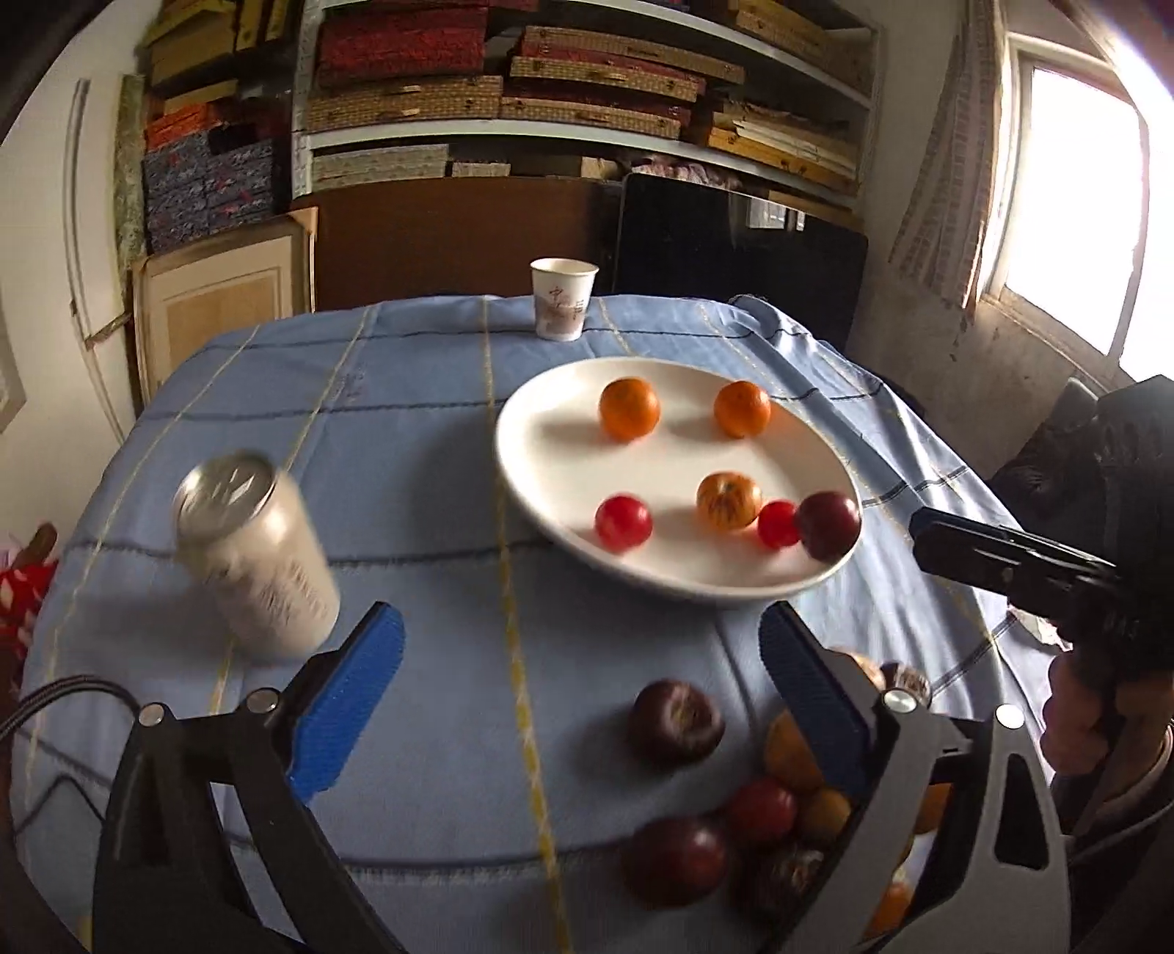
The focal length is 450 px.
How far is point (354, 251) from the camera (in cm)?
102.1
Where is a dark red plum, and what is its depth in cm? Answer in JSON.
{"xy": [828, 525], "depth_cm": 21.9}
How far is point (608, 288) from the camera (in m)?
1.26
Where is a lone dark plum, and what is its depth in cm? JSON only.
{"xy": [676, 722], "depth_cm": 16.8}
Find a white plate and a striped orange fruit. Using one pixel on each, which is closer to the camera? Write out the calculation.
White plate: at (536, 469), depth ≈ 29.0 cm
Striped orange fruit: at (728, 500), depth ≈ 25.9 cm
Compare the depths: 25.9 < 29.0
Closer to the camera: striped orange fruit
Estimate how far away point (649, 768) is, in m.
0.17
